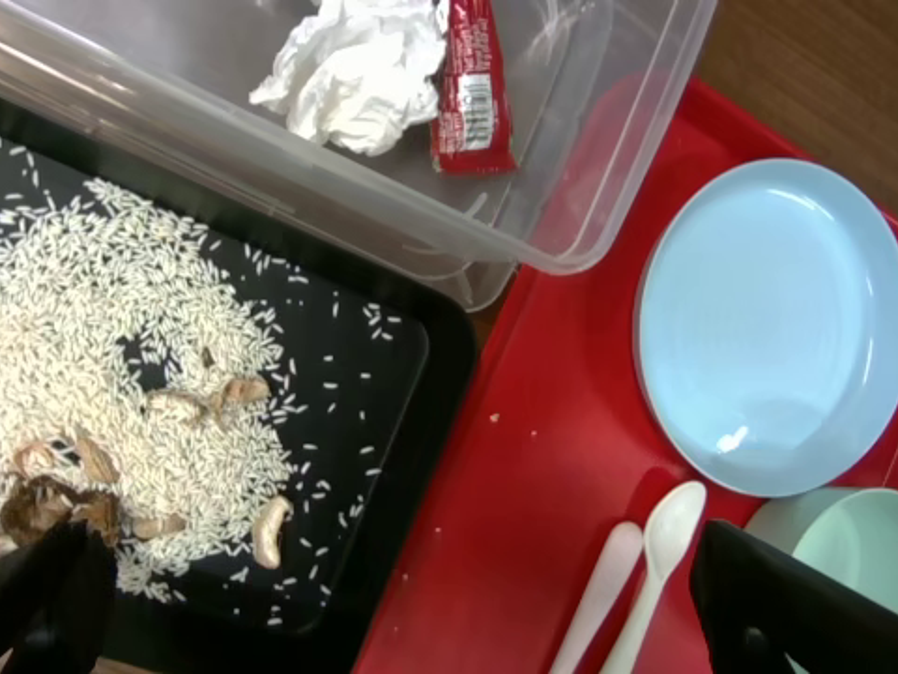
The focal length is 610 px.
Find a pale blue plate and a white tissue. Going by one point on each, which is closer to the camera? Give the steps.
Pale blue plate: at (773, 321), depth ≈ 35.3 cm
White tissue: at (350, 87), depth ≈ 25.9 cm
Depths: 25.9 < 35.3
Answer: white tissue
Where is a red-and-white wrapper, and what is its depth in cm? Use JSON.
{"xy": [470, 124], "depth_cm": 27.8}
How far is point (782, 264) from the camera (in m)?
0.353
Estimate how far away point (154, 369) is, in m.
0.270
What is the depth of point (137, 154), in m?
0.251
